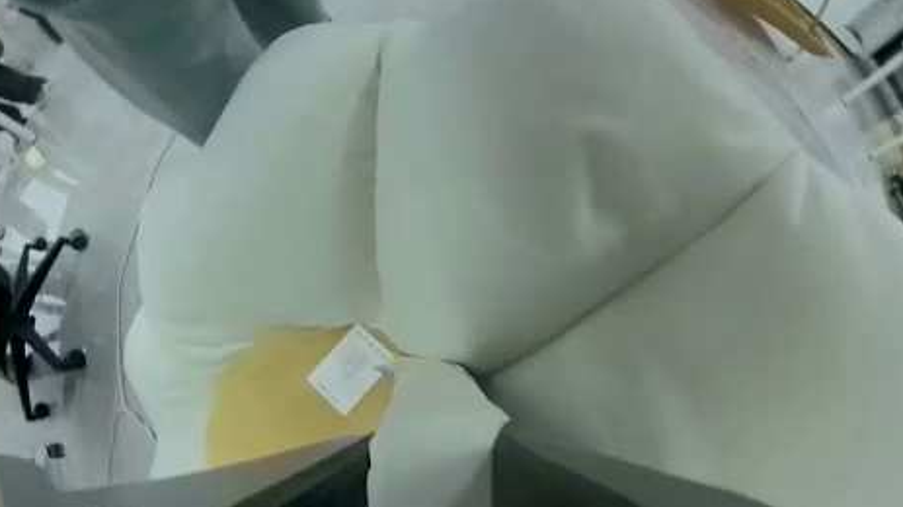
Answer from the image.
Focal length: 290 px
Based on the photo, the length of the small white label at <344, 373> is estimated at 3.7in.
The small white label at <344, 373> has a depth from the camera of 13.1in.
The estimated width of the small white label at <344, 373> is 2.5in.
